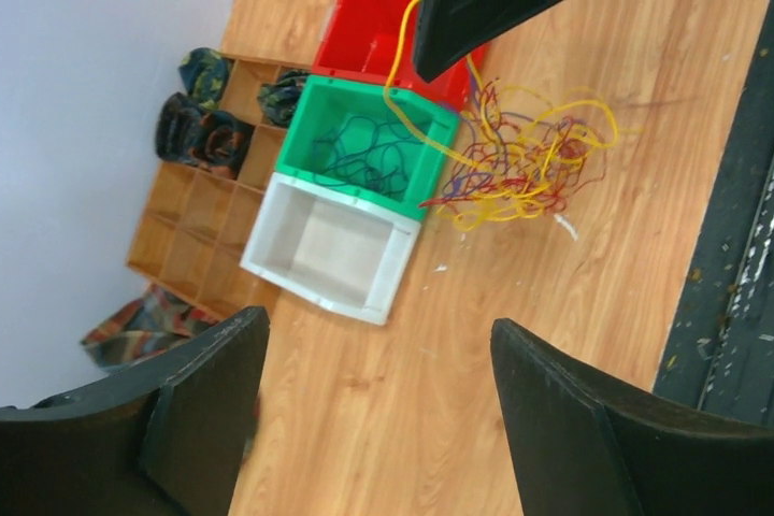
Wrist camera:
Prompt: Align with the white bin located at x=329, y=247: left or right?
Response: Left

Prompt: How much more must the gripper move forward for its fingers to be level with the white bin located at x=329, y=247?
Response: 12.3 inches

